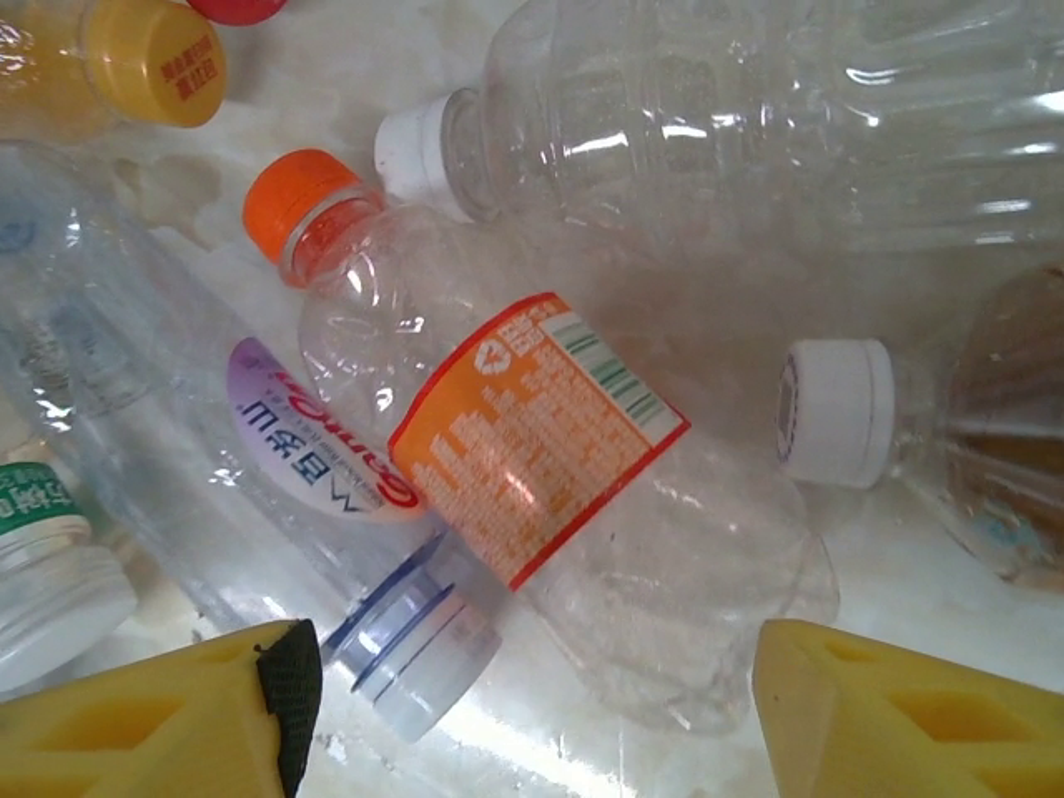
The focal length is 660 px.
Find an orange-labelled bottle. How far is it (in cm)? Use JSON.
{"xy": [532, 451], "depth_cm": 12.1}
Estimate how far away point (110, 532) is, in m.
0.197
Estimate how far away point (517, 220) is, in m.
0.175
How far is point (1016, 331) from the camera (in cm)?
12.5
